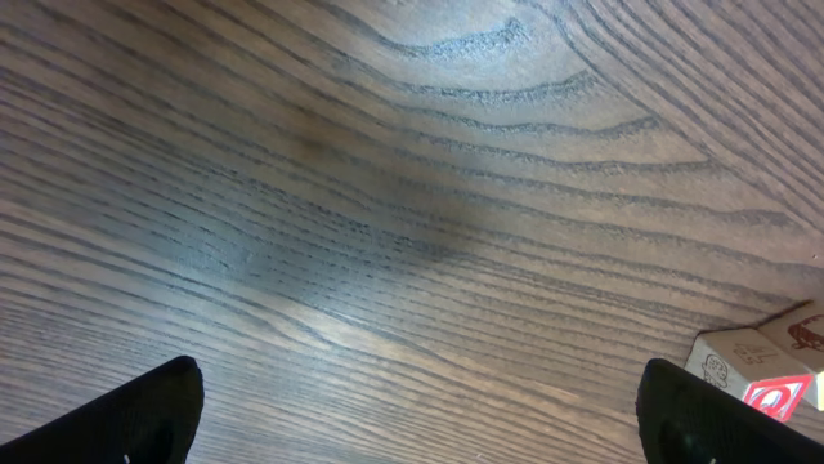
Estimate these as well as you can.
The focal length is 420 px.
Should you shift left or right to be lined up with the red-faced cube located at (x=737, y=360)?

right

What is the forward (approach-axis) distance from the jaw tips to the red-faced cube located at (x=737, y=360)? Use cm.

6.9

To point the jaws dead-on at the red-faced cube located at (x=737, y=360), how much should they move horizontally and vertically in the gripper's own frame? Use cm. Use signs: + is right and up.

14.4, -5.9

